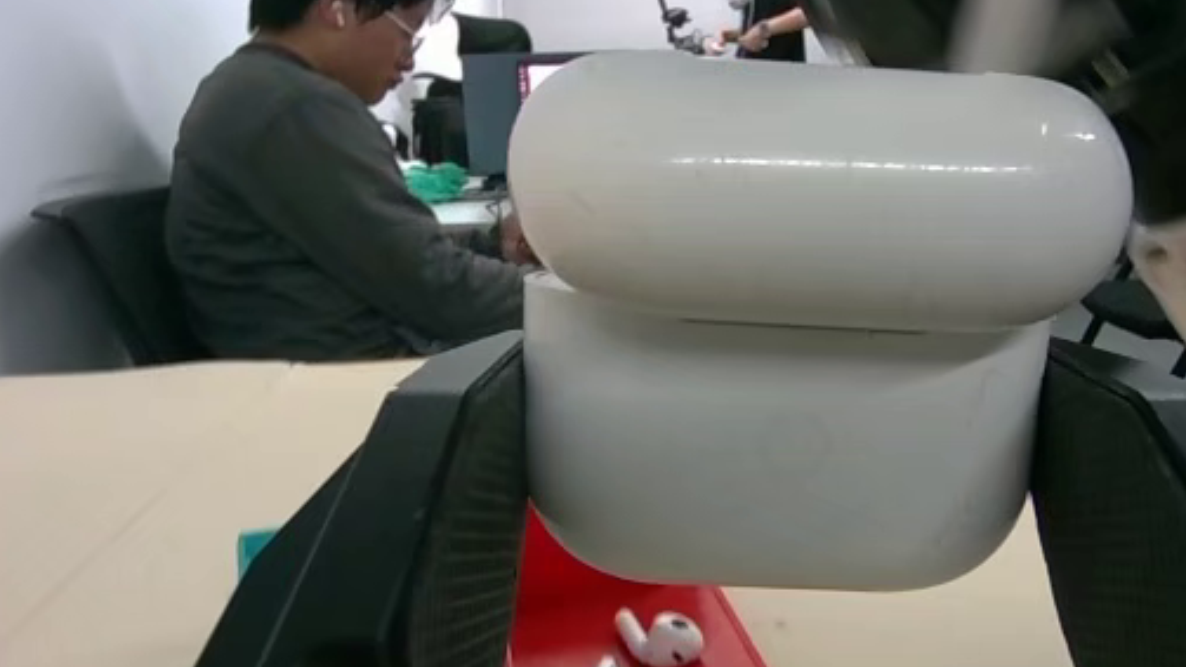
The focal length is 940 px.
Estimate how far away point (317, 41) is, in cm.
109.6
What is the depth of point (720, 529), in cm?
8.9
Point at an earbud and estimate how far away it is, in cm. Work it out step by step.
Pixel: (670, 644)
Edges: (621, 636), (703, 644)
Size in the image = √((703 − 621)² + (644 − 636)²) = 82 px
Actual size ≈ 2.7 cm
Depth = focal length × actual size ÷ size in the image = 940 × 2.7 ÷ 82 = 31.0 cm
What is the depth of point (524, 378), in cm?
9.4
